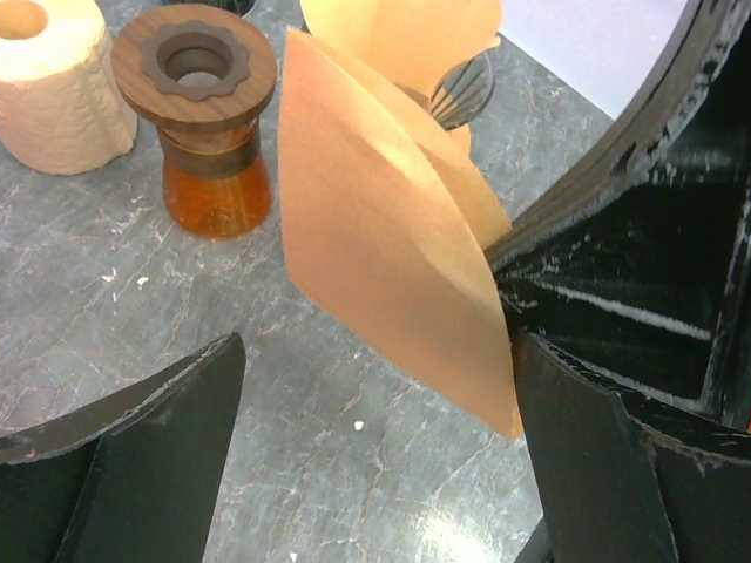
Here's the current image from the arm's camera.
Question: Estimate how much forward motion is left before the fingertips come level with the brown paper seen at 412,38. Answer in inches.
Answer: 8.6 inches

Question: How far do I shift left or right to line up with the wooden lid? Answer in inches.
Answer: left 5.0 inches

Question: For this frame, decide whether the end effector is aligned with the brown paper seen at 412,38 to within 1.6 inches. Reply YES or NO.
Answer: YES

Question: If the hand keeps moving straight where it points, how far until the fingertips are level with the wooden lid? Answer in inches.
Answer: 9.8 inches

